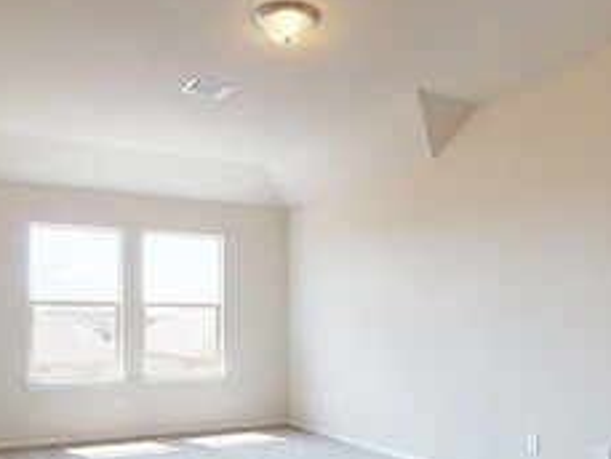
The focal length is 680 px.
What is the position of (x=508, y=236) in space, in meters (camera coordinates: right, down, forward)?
(1.33, 0.07, 4.55)

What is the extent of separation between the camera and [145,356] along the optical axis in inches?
253

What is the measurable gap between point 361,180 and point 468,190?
125cm

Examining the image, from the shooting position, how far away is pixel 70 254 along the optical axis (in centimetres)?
627

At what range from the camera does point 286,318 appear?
23.4 ft

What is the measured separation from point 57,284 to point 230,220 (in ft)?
5.97

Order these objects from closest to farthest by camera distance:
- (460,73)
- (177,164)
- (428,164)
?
(460,73), (428,164), (177,164)

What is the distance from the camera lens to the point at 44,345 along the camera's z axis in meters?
6.05

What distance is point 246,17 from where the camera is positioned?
361 cm

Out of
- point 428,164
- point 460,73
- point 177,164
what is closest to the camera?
point 460,73

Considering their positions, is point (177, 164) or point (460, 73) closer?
point (460, 73)

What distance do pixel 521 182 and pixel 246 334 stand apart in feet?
11.3

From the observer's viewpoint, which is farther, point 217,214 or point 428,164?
point 217,214

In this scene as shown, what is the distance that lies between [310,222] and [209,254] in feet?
3.53

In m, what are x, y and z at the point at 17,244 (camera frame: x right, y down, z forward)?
(-2.56, 0.15, 5.98)

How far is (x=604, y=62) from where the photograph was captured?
4.03m

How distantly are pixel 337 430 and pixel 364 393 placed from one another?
1.86ft

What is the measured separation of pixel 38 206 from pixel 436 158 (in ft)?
11.5

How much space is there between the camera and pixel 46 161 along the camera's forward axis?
19.2 ft

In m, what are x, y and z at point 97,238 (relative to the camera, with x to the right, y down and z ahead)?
(-1.97, 0.12, 6.42)

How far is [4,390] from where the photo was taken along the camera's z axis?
5770 mm

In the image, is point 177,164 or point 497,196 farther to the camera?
point 177,164

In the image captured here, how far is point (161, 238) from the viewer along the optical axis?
669 cm
